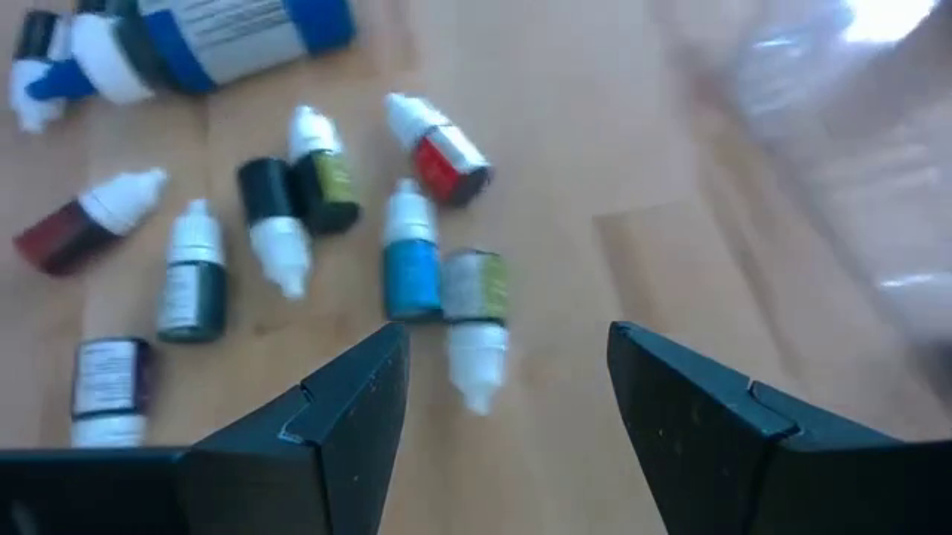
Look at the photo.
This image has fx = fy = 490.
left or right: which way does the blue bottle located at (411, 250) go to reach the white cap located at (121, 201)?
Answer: Left.
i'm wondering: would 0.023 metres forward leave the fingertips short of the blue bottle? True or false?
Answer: True.
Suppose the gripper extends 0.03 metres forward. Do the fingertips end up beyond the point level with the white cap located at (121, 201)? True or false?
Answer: False.
